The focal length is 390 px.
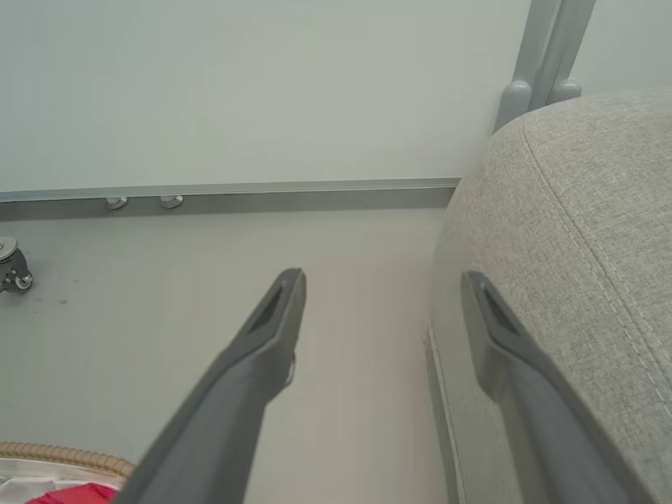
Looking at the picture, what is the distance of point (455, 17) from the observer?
45.3 centimetres

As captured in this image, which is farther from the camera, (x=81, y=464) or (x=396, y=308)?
(x=396, y=308)

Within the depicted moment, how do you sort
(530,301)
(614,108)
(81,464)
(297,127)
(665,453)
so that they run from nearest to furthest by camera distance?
(665,453)
(530,301)
(614,108)
(81,464)
(297,127)

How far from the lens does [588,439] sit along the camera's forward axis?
0.058m

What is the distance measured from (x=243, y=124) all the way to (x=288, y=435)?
415 mm

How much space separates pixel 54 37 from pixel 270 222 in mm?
374

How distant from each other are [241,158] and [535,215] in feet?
1.593

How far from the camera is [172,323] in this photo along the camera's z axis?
56.4cm

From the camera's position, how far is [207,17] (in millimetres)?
466

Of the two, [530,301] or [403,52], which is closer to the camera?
[530,301]

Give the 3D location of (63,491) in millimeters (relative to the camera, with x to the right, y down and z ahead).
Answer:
(-214, 189, 315)

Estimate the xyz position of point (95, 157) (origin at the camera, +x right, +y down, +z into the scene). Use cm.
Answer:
(-36.2, -14.4, 61.2)

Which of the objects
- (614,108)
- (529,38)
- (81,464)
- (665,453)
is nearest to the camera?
(665,453)

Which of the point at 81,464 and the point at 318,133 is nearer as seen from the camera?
the point at 81,464

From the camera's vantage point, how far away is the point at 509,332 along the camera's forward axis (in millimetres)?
81

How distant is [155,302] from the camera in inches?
23.30

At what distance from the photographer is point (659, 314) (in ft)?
0.483

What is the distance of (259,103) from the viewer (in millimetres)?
543

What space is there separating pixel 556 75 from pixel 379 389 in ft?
1.555

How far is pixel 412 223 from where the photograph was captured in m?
0.666

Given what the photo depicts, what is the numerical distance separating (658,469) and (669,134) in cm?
18.2

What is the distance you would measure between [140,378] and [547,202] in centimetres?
50.9

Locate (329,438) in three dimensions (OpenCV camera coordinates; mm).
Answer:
(-7, 210, 441)
